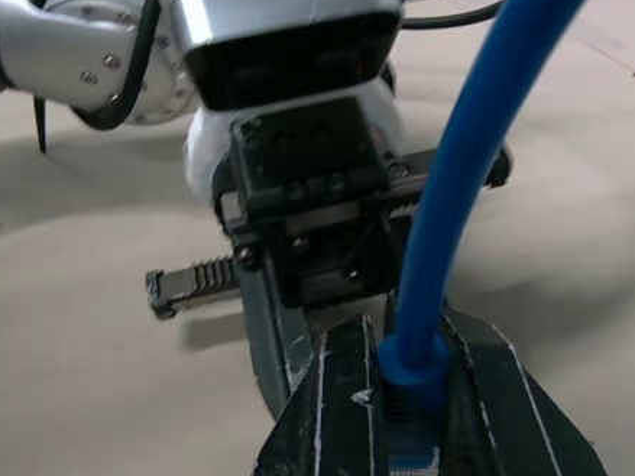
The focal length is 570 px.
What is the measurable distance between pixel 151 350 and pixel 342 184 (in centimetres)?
8.2

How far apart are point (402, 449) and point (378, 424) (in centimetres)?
2.0

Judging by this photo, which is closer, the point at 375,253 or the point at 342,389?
the point at 342,389

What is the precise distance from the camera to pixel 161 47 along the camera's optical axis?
200mm

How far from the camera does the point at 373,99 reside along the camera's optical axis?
0.143 meters

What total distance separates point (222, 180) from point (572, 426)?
112 mm

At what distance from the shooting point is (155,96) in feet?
0.687

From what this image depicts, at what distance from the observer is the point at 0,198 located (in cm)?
24.2

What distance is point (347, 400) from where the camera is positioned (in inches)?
2.70

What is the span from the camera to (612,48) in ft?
1.026

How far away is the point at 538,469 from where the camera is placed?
0.194ft

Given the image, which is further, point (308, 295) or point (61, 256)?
point (61, 256)

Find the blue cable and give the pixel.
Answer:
(465,198)

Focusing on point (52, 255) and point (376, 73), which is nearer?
point (376, 73)

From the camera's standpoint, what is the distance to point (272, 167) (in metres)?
0.129

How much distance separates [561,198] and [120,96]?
16.3 centimetres

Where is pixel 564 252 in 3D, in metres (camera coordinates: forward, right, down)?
(0.188, 0.084, 0.005)

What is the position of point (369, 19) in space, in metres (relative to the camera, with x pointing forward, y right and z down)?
(0.103, 0.009, -0.039)
